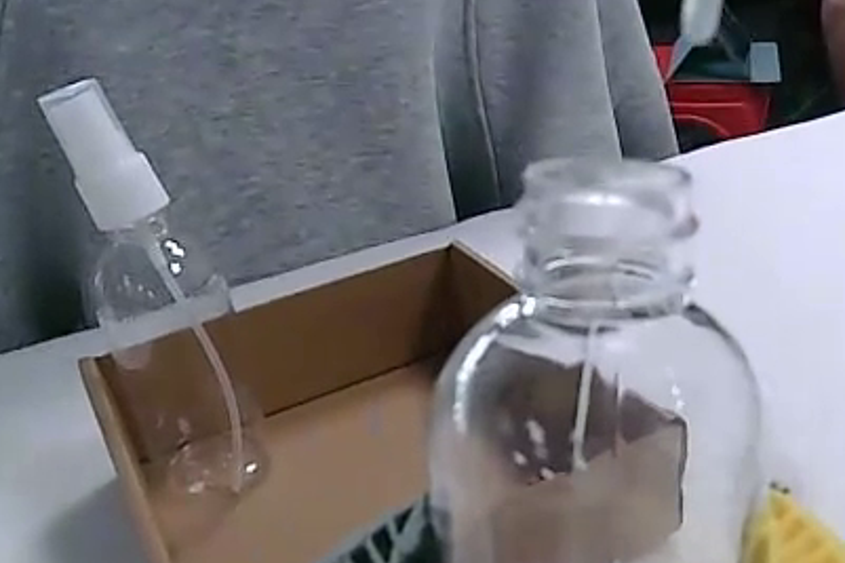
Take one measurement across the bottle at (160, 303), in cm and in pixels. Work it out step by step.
Real size ≈ 17.0 cm
Endpoints: (72, 84), (238, 495)
Apparent size = √((238 − 72)² + (495 − 84)²) = 443 px
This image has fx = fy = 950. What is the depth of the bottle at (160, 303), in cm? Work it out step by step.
Depth = focal length × real size / apparent size = 950 × 17.0 / 443 = 36.5 cm
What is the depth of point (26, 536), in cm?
38.9
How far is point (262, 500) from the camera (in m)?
0.391
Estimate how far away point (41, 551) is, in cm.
38.0
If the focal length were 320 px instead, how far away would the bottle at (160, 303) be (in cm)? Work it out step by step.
Depth = focal length × real size / apparent size = 320 × 17.0 / 443 = 12.3 cm
